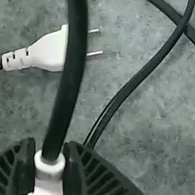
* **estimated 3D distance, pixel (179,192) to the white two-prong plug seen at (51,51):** 3.6 inches.
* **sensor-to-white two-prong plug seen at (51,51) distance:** 7.1 inches.
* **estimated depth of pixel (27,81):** 7.5 inches.
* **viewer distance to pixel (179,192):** 6.6 inches.
